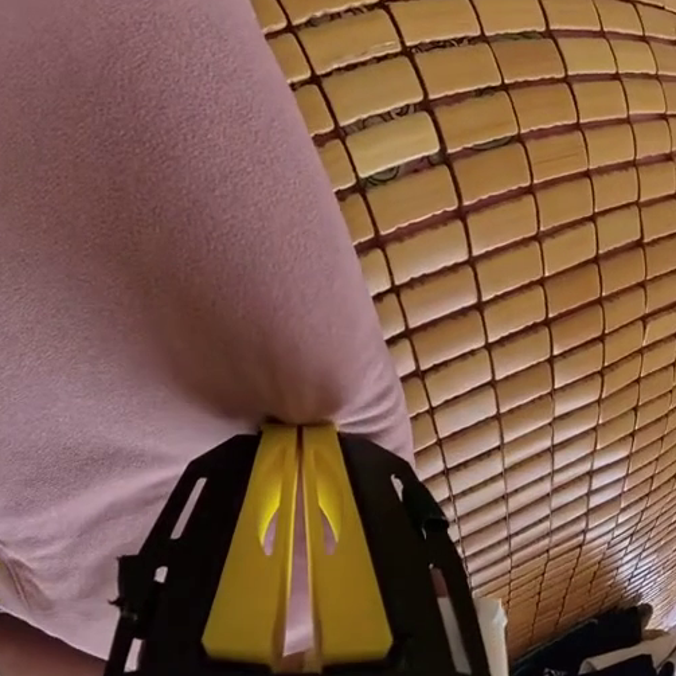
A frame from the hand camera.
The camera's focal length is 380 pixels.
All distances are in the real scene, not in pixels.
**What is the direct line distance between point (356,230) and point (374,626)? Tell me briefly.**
Roughly 5.2 in in a straight line.

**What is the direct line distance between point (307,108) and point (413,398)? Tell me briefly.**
Roughly 5.2 in in a straight line.

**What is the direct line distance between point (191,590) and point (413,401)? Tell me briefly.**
Roughly 5.5 in in a straight line.

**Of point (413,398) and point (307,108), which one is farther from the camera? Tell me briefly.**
Point (413,398) lies farther out.

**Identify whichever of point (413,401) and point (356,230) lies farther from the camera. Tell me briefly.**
Looks like point (413,401).

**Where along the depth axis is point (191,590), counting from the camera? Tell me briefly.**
About 2.2 in from the camera.

